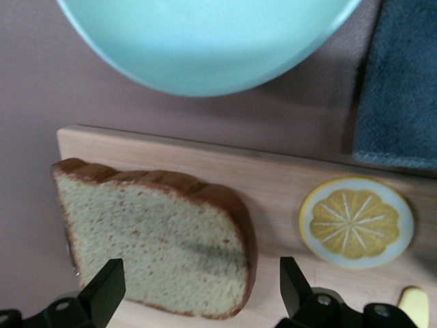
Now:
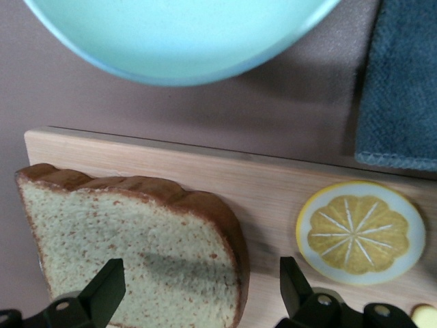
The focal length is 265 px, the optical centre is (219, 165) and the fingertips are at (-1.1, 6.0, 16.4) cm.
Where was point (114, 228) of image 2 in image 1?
[138, 216]
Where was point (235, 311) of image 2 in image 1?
[245, 290]
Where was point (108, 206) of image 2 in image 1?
[133, 196]
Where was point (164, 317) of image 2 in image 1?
[181, 295]
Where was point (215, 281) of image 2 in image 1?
[227, 263]
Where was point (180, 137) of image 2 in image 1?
[196, 135]
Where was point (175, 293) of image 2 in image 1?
[191, 274]
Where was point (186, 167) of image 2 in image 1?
[202, 163]
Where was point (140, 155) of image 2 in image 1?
[161, 151]
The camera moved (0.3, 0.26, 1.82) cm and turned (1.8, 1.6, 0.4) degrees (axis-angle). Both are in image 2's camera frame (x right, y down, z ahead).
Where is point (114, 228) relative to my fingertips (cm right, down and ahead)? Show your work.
Match in image 1: (138, 216)
Lens distortion: small
With the camera's turn undone = (138, 216) rotated by (-1.8, -1.6, -0.4) degrees = (130, 226)
Disparity in x = 130 - 114 = 16 px
Pixels from centre = 130 - 219 = -89 px
Depth = (focal length * move right - pixels from centre * move ahead) / disparity = (265 * 0.3 - (-89) * 1.82) / 16 = (79.5 - (-161.98)) / 16 = 241.48 / 16 = 15.1 cm
Right of the camera = (x - centre x) * depth / focal length = (114 - 219) * 15.1 / 265 = -6.0 cm
Down from the camera = (y - centre y) * depth / focal length = (228 - 165) * 15.1 / 265 = 3.6 cm
Offset = (right, down, depth) - fingertips = (-6.0, 3.6, 15.1) - (-1.1, 6.0, 16.4) = (-4.9, -2.4, -1.3) cm
If I closed now, would that point be between the fingertips? no
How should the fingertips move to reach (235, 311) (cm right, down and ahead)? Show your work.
Match in image 1: (245, 290)
Lens distortion: small
With the camera's turn undone = (245, 290) rotated by (-1.8, -1.6, -0.4) degrees = (239, 300)
Disparity in y = 300 - 311 = -11 px
Pixels from centre = 300 - 165 = 135 px
Depth = (focal length * move down - pixels from centre * move ahead) / disparity = (265 * 0.26 - 135 * 1.82) / (-11) = (68.9 - 245.7) / (-11) = -176.8 / (-11) = 16.1 cm
Right of the camera = (x - centre x) * depth / focal length = (235 - 219) * 16.1 / 265 = 1.0 cm
Down from the camera = (y - centre y) * depth / focal length = (311 - 165) * 16.1 / 265 = 8.9 cm
Offset = (right, down, depth) - fingertips = (1.0, 8.9, 16.1) - (-1.1, 6.0, 16.4) = (2.1, 2.9, -0.3) cm
If I closed now, would that point be between the fingertips? no
